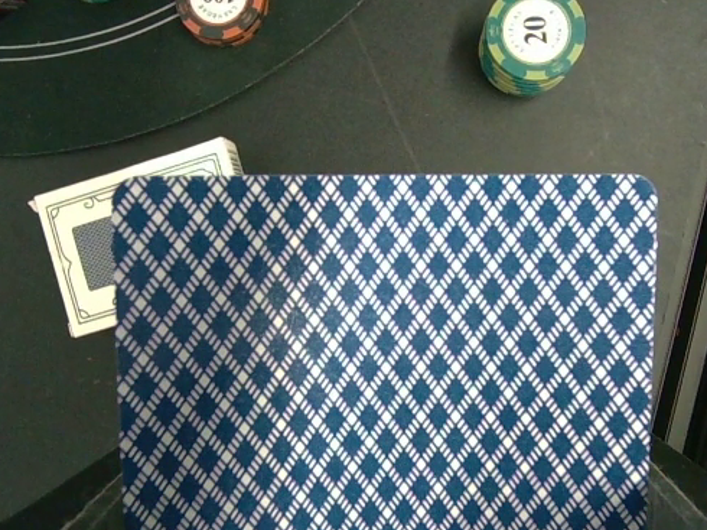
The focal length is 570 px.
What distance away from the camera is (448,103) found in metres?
0.250

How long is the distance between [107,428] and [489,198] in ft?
0.859

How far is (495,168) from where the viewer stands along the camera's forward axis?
249 mm

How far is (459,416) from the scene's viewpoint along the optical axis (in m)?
0.066

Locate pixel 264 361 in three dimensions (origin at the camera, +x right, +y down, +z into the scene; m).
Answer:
(-0.010, 0.011, 0.065)

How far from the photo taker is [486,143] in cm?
24.8

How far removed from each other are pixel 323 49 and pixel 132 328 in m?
0.218

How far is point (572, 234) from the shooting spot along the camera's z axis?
6.4 cm

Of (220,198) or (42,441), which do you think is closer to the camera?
(220,198)

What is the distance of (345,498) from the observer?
0.218 ft

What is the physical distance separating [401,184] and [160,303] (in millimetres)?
30

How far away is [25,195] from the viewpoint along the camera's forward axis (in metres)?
0.274

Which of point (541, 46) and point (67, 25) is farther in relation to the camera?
point (67, 25)

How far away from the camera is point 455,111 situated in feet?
0.818

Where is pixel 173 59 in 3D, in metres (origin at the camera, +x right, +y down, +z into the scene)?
(-0.083, -0.094, 0.261)

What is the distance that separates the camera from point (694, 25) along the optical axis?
236 mm

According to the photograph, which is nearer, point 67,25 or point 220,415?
point 220,415

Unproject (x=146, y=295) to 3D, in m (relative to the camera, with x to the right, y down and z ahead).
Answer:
(-0.023, 0.003, 0.064)

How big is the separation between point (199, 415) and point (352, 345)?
1.9cm

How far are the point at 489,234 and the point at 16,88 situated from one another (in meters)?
0.281

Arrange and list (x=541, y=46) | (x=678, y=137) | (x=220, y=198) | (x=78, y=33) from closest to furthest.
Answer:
(x=220, y=198)
(x=541, y=46)
(x=678, y=137)
(x=78, y=33)

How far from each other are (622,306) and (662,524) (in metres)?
0.026

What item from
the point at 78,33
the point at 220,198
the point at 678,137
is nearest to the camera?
the point at 220,198
